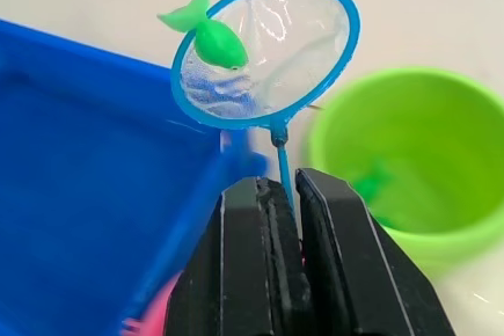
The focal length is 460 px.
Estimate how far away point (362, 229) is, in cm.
6.9
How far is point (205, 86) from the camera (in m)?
0.171
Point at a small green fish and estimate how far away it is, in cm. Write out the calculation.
Location: (211, 38)
Opposite edges: (184, 6), (228, 68)
Span in the image = sqrt((228 - 184)^2 + (68 - 6)^2) = 76 px
Physical span ≈ 3.1 cm
Depth = focal length * physical span / span in the image = 460 * 3.1 / 76 = 18.8 cm
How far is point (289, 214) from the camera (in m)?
0.077
